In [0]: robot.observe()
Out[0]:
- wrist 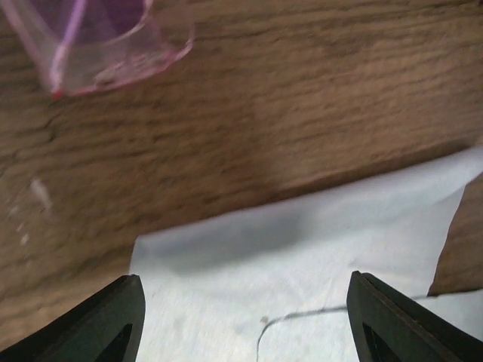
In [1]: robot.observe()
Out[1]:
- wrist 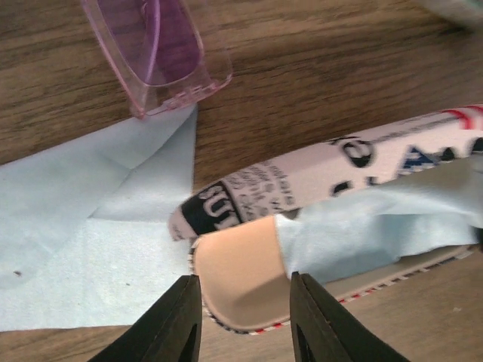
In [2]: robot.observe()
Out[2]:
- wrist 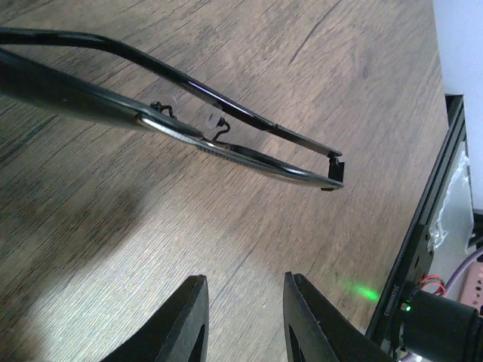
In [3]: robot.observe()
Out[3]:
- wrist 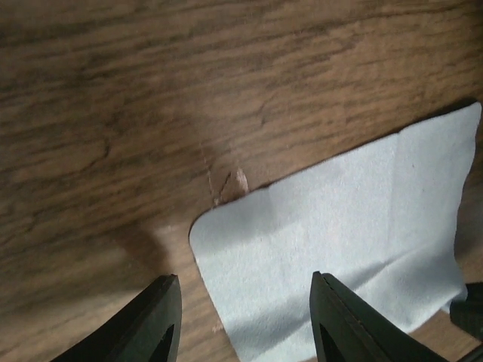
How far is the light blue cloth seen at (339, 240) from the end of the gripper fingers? 5.6 centimetres.
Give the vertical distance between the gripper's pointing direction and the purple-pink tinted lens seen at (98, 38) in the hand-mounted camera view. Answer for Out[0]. 7.5 centimetres up.
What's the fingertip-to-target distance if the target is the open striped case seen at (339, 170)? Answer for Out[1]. 4.8 centimetres.
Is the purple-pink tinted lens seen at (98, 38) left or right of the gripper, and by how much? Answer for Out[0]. 5.0 centimetres to the left.
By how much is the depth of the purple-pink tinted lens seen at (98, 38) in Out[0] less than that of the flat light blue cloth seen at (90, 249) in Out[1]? 5.3 centimetres.
